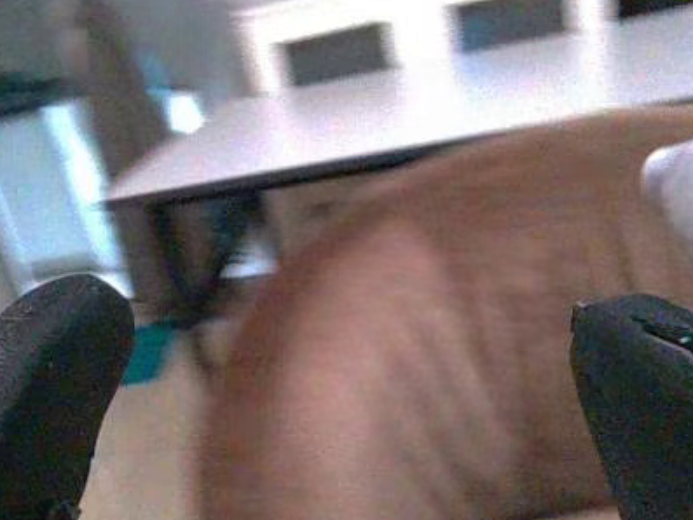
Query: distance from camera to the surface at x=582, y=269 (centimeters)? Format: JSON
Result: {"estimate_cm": 68.8}
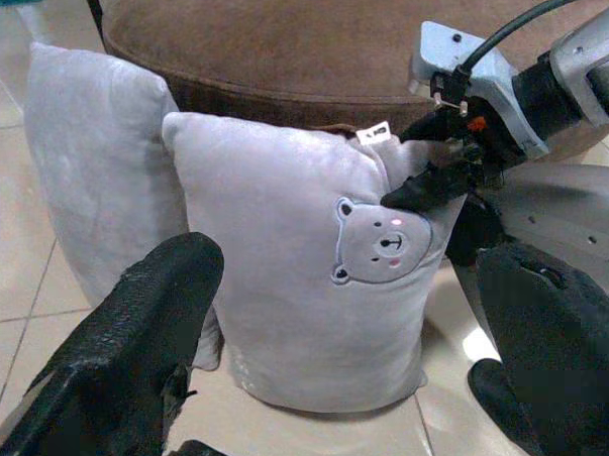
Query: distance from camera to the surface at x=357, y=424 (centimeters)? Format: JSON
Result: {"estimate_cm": 56.4}
